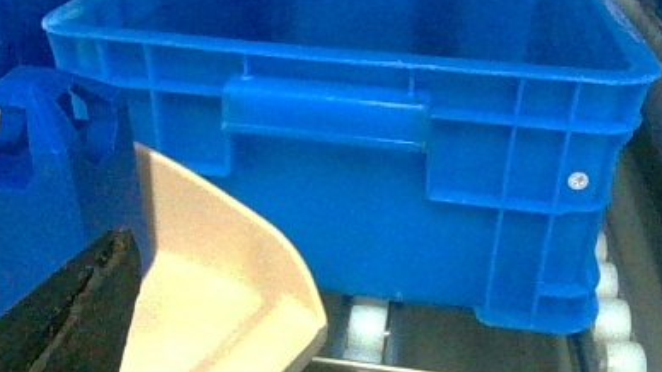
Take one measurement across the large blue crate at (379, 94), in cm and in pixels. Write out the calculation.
Real span ≈ 30.3 cm
Edge pixels: (44, 24), (622, 146)
Span in pixels = √((622 - 44)² + (146 - 24)²) = 591 px
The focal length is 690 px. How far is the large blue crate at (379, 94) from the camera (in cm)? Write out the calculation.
Depth = focal length · real span / span in pixels = 690 · 30.3 / 591 = 35.4 cm
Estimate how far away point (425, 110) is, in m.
0.326
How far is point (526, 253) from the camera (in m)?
0.371
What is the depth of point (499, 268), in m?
0.380
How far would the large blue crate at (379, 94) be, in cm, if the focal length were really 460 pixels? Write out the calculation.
Depth = focal length · real span / span in pixels = 460 · 30.3 / 591 = 23.6 cm
